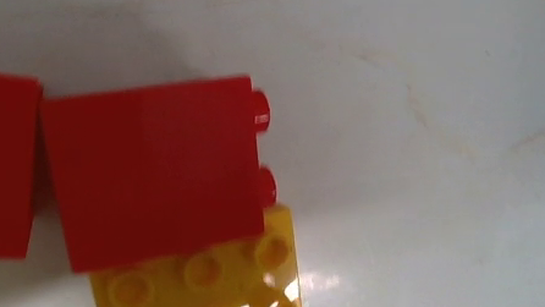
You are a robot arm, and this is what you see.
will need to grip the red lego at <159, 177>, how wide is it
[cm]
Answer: My estimate is 3.8 cm.
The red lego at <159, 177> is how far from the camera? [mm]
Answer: Looks like 88 mm.
